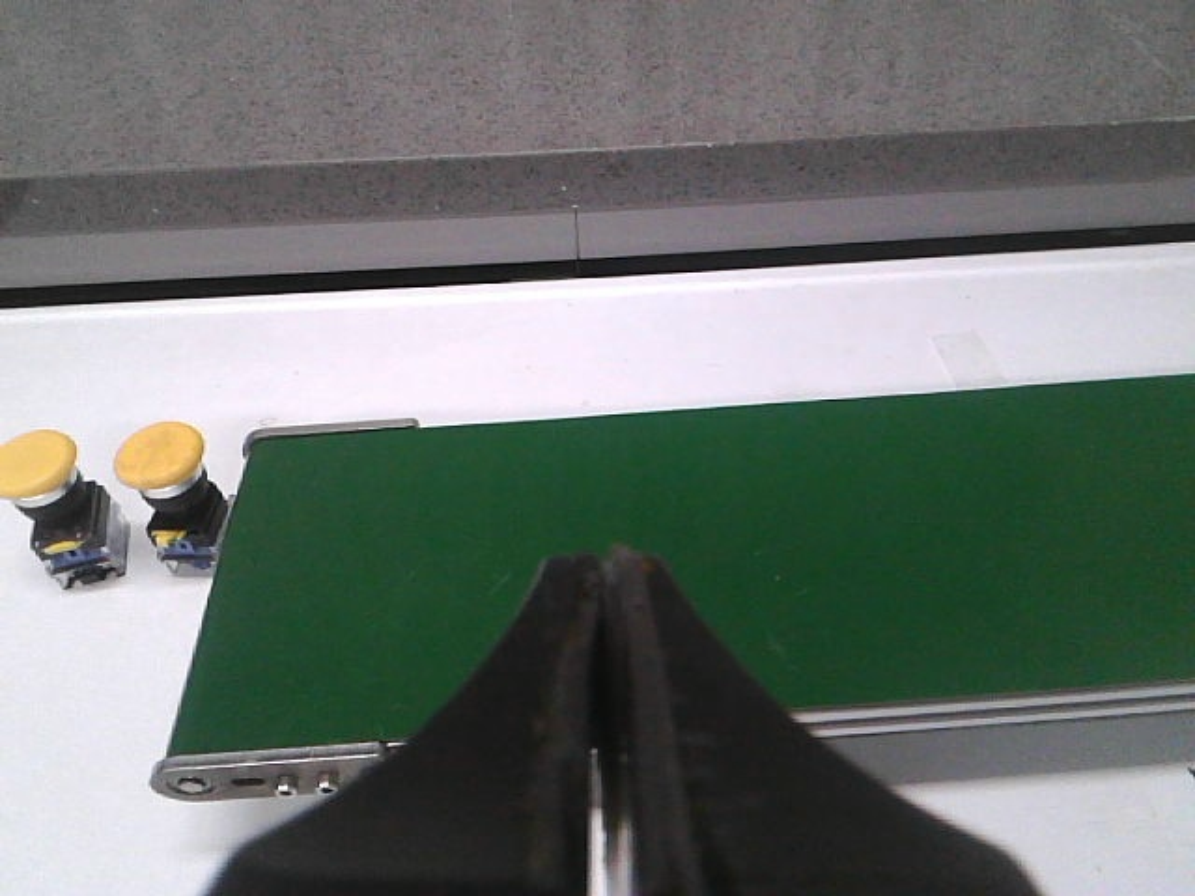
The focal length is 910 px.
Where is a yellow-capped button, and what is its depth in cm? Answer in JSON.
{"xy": [159, 456], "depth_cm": 40.8}
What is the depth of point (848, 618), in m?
0.346
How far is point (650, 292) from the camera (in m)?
0.593
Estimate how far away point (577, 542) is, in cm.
37.5
